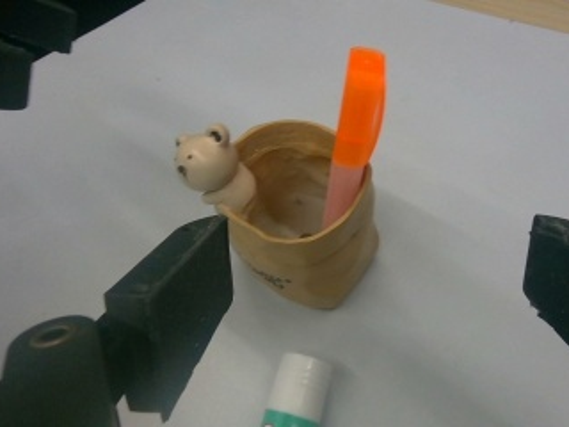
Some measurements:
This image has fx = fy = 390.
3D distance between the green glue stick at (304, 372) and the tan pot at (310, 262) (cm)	5
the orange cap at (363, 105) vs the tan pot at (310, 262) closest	orange cap
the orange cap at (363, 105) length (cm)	4
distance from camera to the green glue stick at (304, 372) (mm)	176
